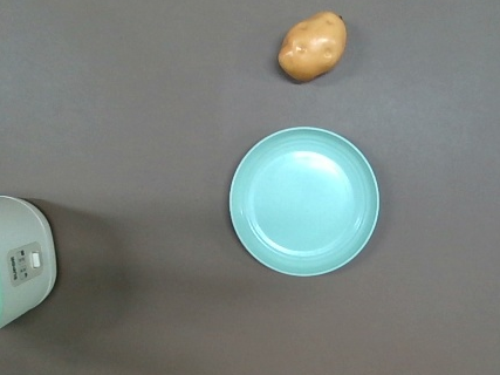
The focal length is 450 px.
true width of the green plate located at <306, 199> (mm):
199
the potato located at <312, 47> width (real) (mm):
91
camera-to-green plate located at <306, 199> distance (mm):
615
